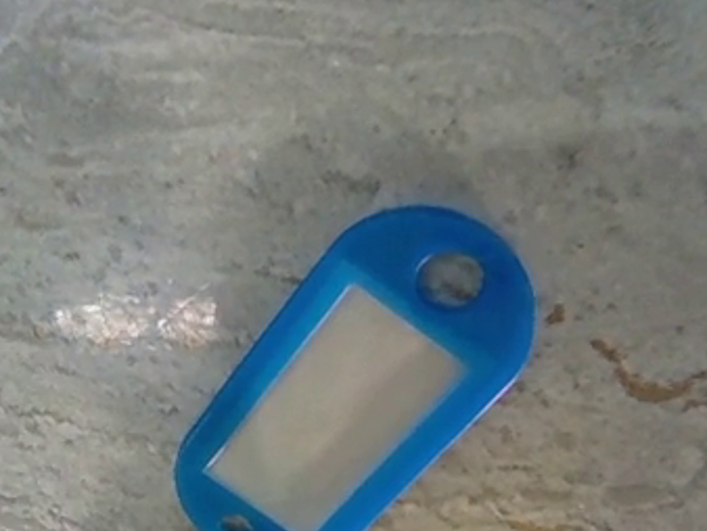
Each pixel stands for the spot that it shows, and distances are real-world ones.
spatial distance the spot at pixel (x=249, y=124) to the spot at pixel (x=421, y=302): 2.3 centimeters.
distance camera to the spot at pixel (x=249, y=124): 7.7 centimeters.
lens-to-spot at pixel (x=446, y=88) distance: 7.3 centimeters.
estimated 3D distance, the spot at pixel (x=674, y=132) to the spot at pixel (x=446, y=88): 2.0 centimeters.
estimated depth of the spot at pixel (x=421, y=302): 7.9 centimeters.
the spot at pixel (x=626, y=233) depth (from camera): 7.6 centimeters.
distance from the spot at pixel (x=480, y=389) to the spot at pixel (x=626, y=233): 2.0 centimeters.
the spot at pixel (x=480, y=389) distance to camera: 8.2 centimeters.
